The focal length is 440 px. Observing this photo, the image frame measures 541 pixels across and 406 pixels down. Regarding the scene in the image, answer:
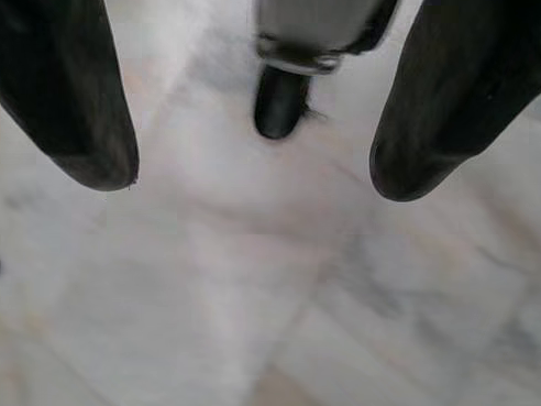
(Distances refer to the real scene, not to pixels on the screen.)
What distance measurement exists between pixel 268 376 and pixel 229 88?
0.418 m

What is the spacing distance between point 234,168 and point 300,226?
0.123m

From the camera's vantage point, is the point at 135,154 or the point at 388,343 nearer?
the point at 135,154

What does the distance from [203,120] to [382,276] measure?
336mm

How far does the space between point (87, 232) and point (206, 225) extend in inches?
6.76

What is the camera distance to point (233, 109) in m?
0.605

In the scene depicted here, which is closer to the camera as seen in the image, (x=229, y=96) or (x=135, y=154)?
(x=135, y=154)

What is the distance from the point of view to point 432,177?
9.1 centimetres

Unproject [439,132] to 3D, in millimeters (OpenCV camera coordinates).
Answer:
(28, -12, 75)

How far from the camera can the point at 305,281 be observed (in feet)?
2.063

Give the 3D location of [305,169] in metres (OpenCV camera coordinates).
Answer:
(0.047, -0.045, 0.616)

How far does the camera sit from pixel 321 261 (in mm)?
627

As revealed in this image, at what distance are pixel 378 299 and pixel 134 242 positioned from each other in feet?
1.185

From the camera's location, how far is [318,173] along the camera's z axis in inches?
24.27

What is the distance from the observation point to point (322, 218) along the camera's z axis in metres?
0.622

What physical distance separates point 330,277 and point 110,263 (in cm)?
31.7

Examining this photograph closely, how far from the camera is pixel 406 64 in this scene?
0.282 ft

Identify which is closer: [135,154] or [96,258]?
[135,154]

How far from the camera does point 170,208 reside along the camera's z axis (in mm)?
614

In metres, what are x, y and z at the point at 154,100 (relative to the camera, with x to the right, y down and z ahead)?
(-0.160, -0.140, 0.601)

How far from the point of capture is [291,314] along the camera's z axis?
0.631 metres
